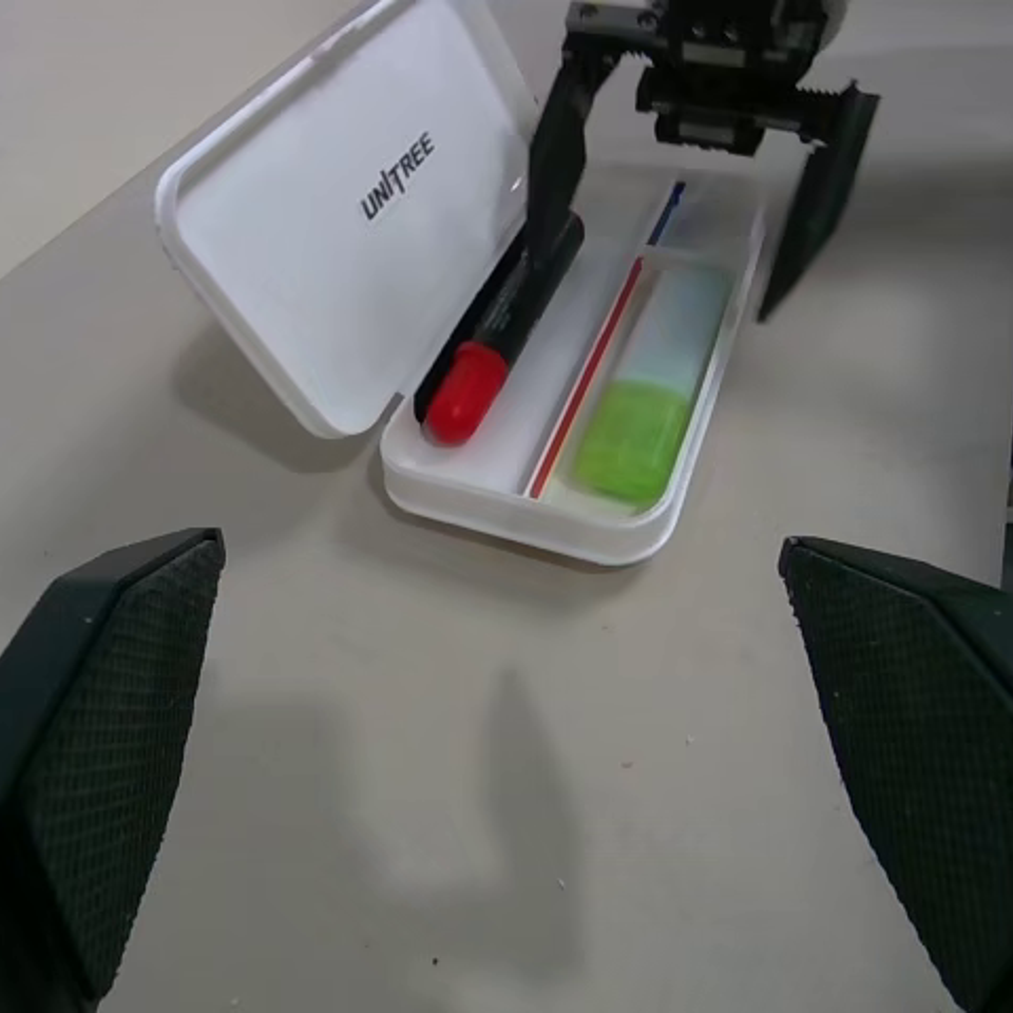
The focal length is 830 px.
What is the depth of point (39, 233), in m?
0.40
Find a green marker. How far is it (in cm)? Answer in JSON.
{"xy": [657, 387], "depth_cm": 25.6}
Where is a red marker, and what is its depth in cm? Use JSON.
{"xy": [492, 353], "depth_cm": 26.3}
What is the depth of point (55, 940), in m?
0.06
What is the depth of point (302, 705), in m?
0.21
